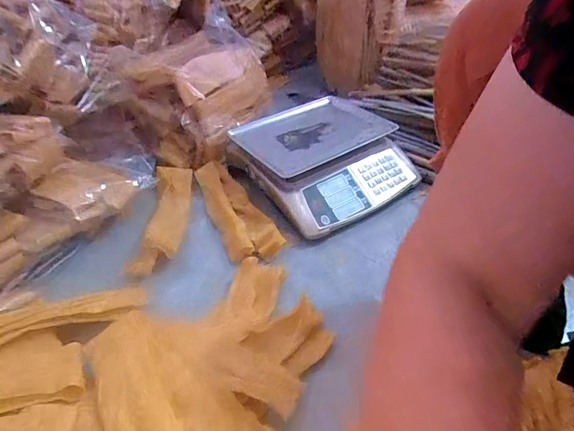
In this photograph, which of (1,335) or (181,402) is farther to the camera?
(1,335)

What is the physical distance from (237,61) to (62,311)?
0.692 m

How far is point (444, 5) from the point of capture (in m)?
1.403

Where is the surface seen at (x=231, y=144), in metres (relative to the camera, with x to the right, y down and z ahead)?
(-0.128, -0.162, 0.885)

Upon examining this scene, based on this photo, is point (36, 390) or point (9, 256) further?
point (9, 256)

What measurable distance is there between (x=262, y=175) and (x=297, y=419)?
0.455 m

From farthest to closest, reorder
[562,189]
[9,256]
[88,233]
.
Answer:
1. [88,233]
2. [9,256]
3. [562,189]

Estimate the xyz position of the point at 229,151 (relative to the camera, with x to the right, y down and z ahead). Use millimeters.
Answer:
(-132, -148, 893)

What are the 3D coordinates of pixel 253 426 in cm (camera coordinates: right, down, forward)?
(-4.1, 25.8, 47.4)

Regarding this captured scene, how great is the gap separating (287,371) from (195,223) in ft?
1.240

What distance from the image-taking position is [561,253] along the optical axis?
214mm

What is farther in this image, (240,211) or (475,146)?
(240,211)

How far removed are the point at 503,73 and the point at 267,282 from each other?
1.690 ft

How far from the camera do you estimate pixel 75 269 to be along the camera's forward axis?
2.356 feet

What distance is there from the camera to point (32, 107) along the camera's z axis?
2.766 feet

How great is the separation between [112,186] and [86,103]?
28.6cm

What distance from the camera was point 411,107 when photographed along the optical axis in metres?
0.997

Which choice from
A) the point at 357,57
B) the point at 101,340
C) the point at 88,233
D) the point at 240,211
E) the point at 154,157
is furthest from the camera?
the point at 357,57

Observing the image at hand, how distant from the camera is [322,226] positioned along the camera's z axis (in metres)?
0.771

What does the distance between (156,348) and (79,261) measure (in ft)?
1.022

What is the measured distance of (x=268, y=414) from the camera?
0.498 meters

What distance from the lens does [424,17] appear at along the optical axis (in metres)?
1.365

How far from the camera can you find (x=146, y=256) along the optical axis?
2.235 ft
